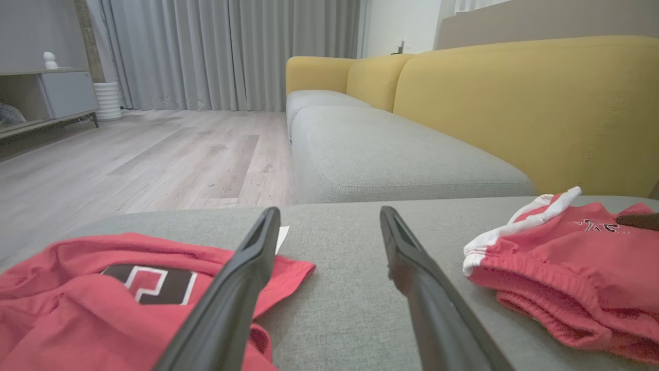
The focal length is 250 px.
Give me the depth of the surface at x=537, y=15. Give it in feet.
3.1
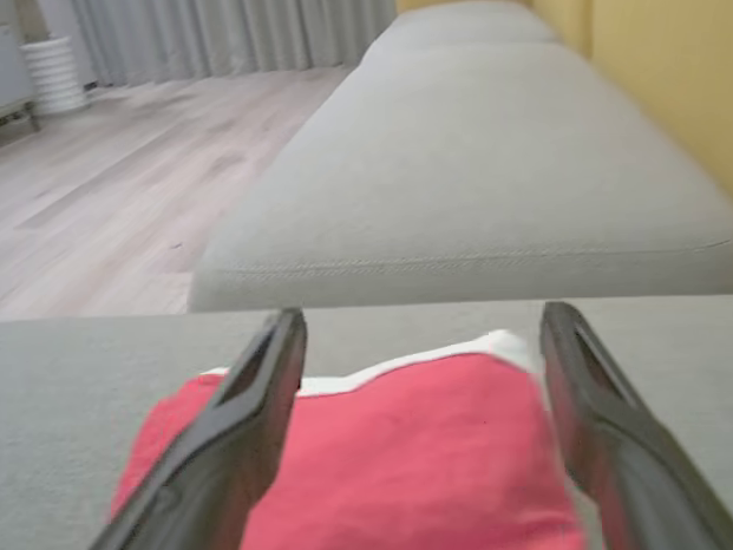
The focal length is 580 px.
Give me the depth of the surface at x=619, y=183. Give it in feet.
1.9
